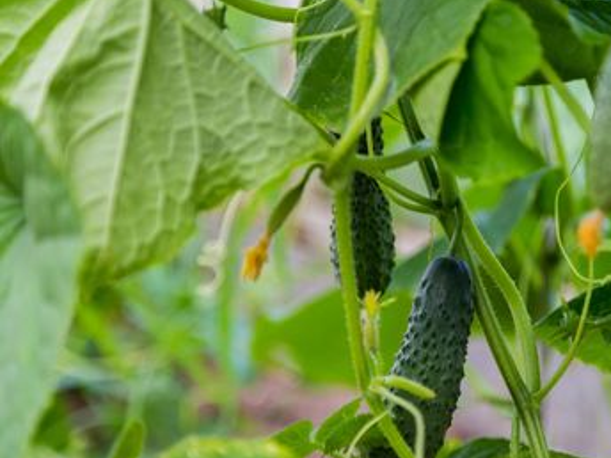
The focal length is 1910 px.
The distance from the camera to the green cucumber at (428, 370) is 85.3 cm.
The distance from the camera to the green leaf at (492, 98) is 76.9 cm.
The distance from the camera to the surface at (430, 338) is 85.4 cm.
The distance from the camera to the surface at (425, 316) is 85.8 cm.
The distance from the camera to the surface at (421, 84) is 79.3 cm.
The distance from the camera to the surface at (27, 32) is 81.1 cm.
